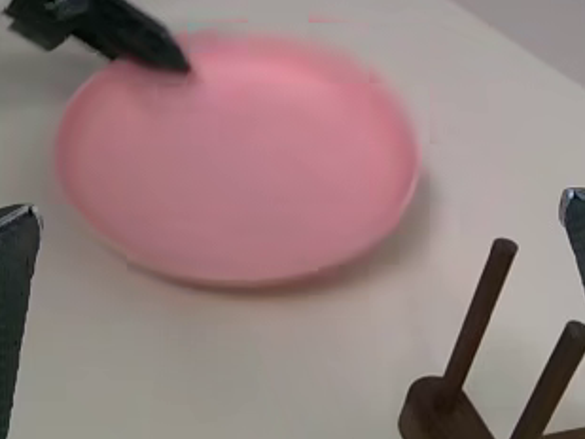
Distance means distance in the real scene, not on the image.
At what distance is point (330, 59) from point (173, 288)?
216mm

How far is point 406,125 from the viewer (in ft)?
1.464

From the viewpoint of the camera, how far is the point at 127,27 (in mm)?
420

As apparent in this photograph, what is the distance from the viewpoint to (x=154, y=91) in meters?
0.452

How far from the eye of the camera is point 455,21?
27.03 inches

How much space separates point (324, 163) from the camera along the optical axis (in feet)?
1.435

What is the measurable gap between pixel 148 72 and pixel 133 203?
0.108 m

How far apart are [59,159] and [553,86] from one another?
400mm

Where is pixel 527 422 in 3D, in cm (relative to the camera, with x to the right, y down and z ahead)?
(7.1, 6.1, 23.6)

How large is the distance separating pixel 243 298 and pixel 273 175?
0.102 m

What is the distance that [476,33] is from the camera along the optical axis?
2.200ft

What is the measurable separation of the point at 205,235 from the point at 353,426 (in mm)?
122

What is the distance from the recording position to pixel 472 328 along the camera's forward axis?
258 millimetres

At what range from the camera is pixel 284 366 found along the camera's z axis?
0.310 m

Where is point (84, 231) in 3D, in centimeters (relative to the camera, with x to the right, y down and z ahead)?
(-10.1, 0.6, 35.8)

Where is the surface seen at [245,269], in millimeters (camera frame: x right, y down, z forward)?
(-22, 23, 345)

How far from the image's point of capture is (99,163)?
392mm

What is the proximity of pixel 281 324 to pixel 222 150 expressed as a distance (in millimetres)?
138
